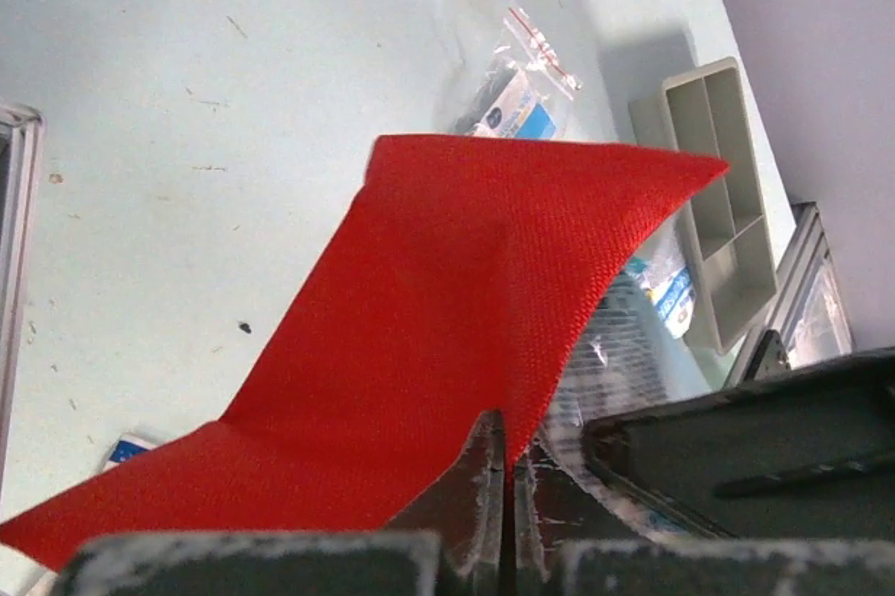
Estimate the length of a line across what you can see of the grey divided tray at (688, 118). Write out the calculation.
Physical size ≈ 23.6 cm
Edge pixels: (682, 76), (735, 342)
Size in pixels = √((735 - 682)² + (342 - 76)²) = 271 px
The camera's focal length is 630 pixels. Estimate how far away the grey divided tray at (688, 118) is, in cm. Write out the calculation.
Distance = focal length × physical size / size in pixels = 630 × 23.6 / 271 = 54.9 cm
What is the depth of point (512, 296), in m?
0.129
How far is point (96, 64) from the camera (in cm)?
24.2
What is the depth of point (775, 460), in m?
0.145
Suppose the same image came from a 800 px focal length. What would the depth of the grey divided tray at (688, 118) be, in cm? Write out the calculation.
Distance = focal length × physical size / size in pixels = 800 × 23.6 / 271 = 69.7 cm
